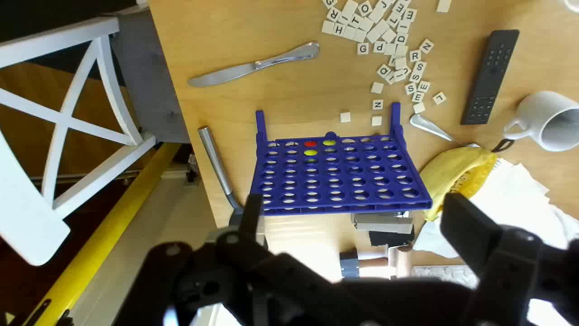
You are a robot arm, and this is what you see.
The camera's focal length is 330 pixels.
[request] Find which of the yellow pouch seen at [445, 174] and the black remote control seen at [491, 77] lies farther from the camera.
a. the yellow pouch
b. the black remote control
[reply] a
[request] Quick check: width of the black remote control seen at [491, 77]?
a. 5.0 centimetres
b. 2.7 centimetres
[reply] a
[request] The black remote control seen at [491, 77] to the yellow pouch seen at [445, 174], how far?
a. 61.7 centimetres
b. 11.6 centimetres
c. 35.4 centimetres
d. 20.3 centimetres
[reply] d
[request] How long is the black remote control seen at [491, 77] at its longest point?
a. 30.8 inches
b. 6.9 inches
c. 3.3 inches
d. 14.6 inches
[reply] b
